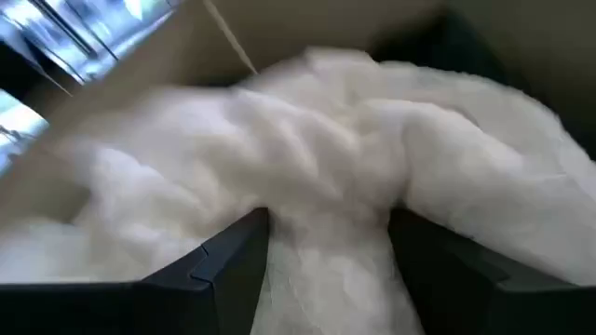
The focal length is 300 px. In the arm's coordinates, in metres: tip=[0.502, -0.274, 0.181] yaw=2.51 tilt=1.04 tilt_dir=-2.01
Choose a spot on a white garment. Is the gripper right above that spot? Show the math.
White garment: pixel (345, 136)
Spot straight below the gripper: (328, 220)
Gap right in the image ≈ 0.012 m
Gap up in the image ≈ 0.014 m
Image right, in the arm's axes = (cos(yaw), sin(yaw)) = (cos(2.51), sin(2.51)) = (-0.807, 0.590)
Image up, in the arm's axes = (-sin(yaw), cos(yaw)) = (-0.590, -0.807)
Move = gap right · image right + gap up · image up = 0.012 · (-0.807, 0.590) + 0.014 · (-0.590, -0.807) = (-0.018, -0.004) m
New position = tip + move = (0.502, -0.274) + (-0.018, -0.004) = (0.484, -0.278) m
Distance to move = √((-0.018)² + (-0.004)²) = 0.018 m
Lined up (within 0.02 m)? 0.018 < 0.02, so yes
